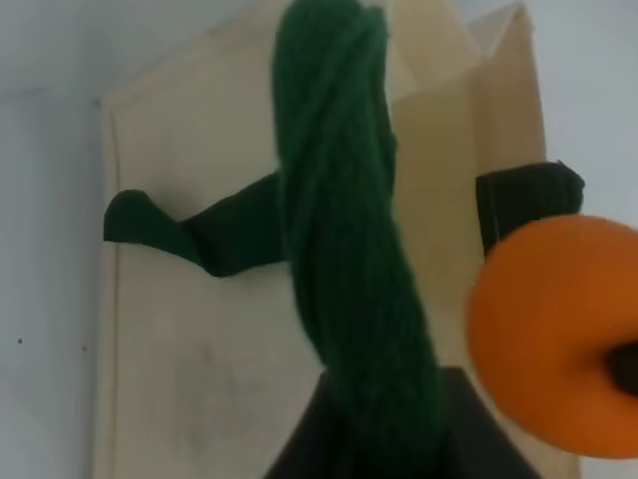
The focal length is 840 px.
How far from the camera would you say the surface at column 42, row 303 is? 439 mm
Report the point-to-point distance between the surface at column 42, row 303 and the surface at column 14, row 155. 82 mm
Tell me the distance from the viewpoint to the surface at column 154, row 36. 477 mm
